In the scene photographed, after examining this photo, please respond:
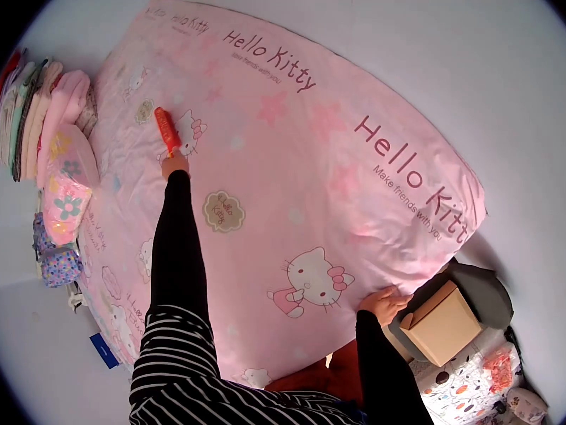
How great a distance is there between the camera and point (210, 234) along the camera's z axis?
61.3 cm

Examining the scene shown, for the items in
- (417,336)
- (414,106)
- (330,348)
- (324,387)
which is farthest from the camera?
(417,336)

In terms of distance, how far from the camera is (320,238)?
542 mm

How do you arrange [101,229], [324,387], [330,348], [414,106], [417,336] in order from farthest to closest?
[101,229]
[417,336]
[330,348]
[324,387]
[414,106]

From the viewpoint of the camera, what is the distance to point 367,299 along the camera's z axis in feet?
1.638

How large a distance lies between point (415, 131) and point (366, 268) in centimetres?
36.4

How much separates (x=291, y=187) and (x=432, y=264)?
42.5cm

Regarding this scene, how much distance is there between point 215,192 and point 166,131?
10.15 inches

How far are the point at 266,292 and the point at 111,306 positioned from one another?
0.973 m

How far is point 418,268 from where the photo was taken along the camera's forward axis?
1.527ft

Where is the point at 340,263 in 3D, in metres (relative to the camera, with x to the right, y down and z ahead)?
(0.143, 0.128, 0.521)

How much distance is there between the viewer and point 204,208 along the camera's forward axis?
618mm

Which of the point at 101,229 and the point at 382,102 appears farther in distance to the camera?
the point at 101,229

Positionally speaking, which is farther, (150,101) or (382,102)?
(150,101)

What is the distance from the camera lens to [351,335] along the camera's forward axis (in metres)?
0.520

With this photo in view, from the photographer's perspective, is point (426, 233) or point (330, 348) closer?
point (426, 233)

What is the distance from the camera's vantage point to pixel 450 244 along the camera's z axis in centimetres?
43.2

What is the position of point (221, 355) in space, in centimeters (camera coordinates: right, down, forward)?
(-22.6, 50.2, 62.6)

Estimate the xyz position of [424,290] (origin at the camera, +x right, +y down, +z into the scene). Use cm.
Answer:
(57.7, 31.7, 70.9)

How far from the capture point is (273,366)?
1.899ft

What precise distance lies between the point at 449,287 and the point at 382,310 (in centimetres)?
41.0

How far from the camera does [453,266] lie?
62.7 centimetres

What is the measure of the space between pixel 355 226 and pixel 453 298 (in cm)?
52.2
